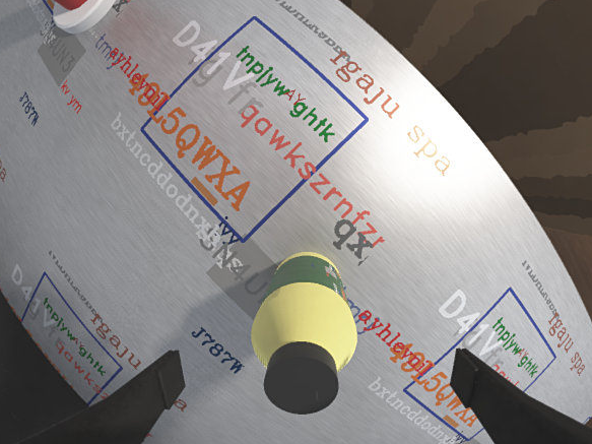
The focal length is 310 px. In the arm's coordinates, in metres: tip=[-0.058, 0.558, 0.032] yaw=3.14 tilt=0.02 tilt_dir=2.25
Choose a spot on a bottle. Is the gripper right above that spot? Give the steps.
Bottle: pixel (304, 333)
Where the gripper would land: (317, 363)
Gap right in the image ≈ -0.005 m
Gap up in the image ≈ 0.004 m
Image right, in the arm's axes = (cos(yaw), sin(yaw)) = (cos(3.14), sin(3.14)) = (-1.000, 0.002)
Image up, in the arm's axes = (-sin(yaw), cos(yaw)) = (-0.002, -1.000)
Move = gap right · image right + gap up · image up = -0.005 · (-1.000, 0.002) + 0.004 · (-0.002, -1.000) = (0.005, -0.004) m
Goal = tip + move = (-0.058, 0.558) + (0.005, -0.004) = (-0.053, 0.554) m
Length of the move = √(0.005² + (-0.004)²) = 0.006 m
Lined up (within 0.02 m)? 0.006 < 0.02, so yes
